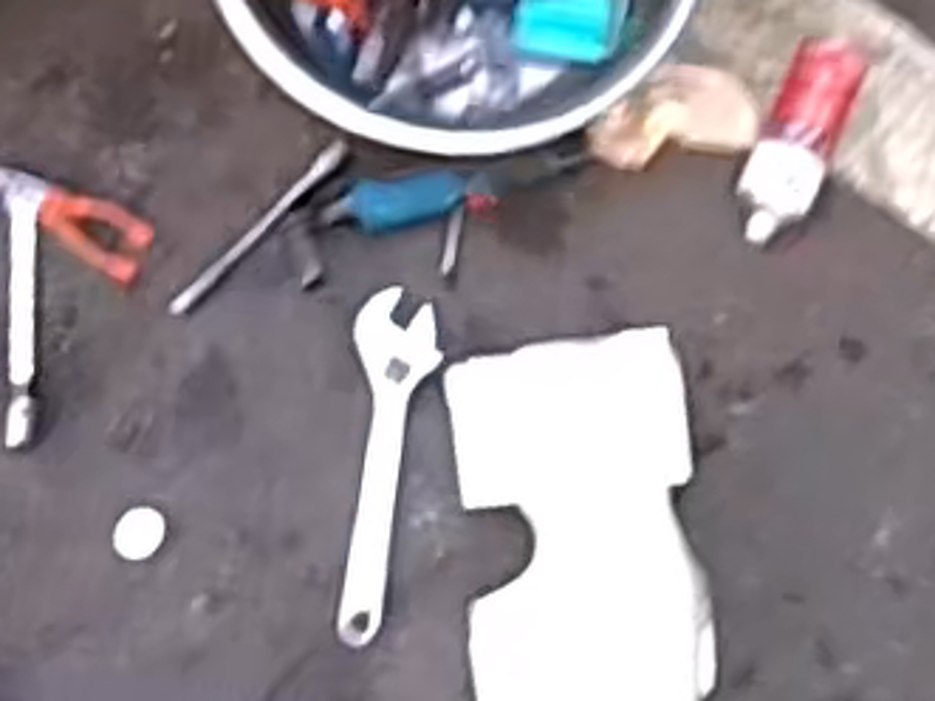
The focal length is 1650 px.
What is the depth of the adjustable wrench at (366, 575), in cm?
141.1
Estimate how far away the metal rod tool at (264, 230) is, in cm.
141.5
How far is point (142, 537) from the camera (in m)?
1.373
